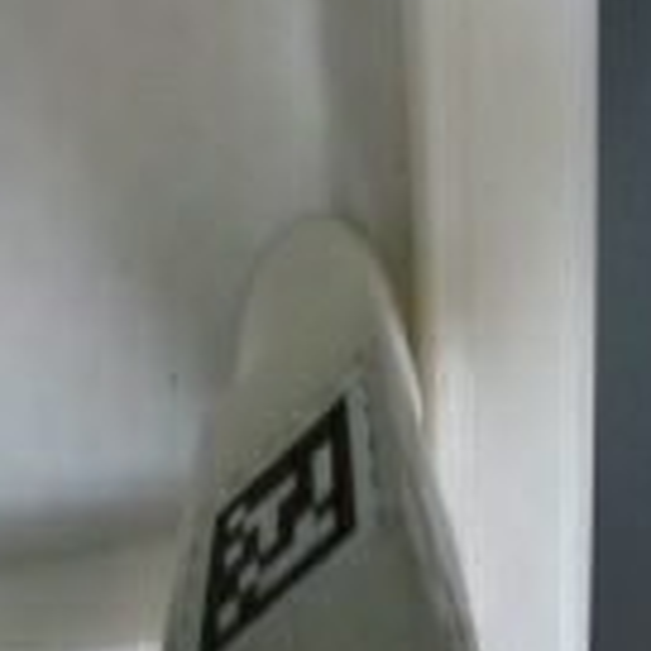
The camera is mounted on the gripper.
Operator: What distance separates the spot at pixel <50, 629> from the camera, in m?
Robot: 0.144 m
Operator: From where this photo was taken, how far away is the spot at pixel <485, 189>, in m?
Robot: 0.123 m
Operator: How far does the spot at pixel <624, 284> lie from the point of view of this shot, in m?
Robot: 0.157 m
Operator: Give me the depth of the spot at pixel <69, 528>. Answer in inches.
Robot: 6.2 in
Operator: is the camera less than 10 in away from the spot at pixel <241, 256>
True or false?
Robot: true
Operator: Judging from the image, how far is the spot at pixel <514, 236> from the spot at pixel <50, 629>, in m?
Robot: 0.095 m
